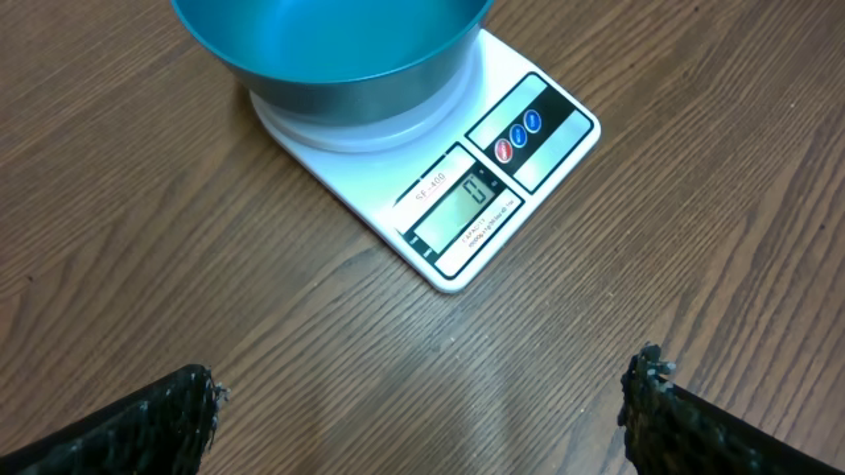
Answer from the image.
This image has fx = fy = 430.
Camera-to-white scale seen at <444, 172> range?

about 25.8 centimetres

Is the white scale seen at <444, 172> rightward of where the gripper currently is?

yes

